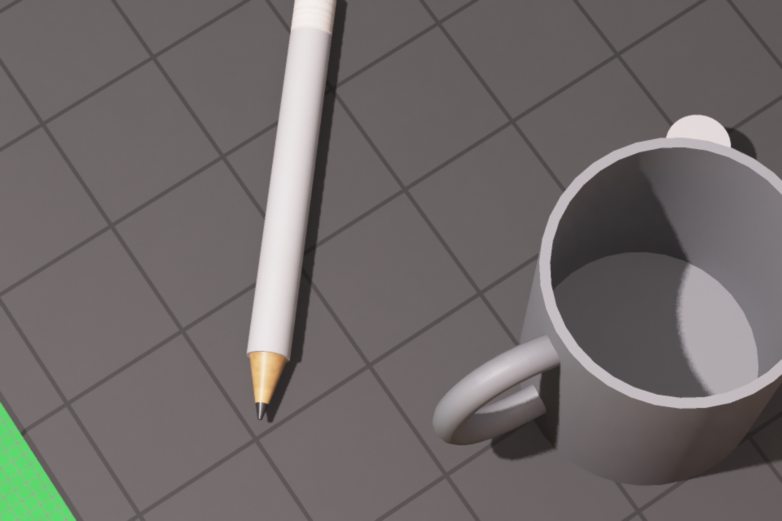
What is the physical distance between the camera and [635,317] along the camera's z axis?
68.8cm

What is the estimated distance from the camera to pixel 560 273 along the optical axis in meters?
0.68

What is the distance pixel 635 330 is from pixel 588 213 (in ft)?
0.21

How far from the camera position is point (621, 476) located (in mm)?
666

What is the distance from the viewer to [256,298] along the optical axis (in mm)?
682

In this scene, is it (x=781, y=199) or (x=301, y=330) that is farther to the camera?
(x=301, y=330)

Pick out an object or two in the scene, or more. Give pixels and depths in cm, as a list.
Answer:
- mug [646,315]: 68.8 cm

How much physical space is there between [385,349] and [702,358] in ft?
0.34

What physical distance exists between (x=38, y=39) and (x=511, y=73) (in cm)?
16.1

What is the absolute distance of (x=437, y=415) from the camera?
618 millimetres

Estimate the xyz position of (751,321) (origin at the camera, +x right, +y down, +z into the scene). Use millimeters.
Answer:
(116, 20, 684)

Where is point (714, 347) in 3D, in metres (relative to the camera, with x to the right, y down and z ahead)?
(0.104, 0.028, 0.685)

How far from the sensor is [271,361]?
0.67m

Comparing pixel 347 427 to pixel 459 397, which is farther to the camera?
pixel 347 427

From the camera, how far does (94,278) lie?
695 millimetres

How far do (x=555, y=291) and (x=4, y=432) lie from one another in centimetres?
70.5

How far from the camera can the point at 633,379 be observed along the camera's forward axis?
0.68 m

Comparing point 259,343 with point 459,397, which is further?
point 259,343
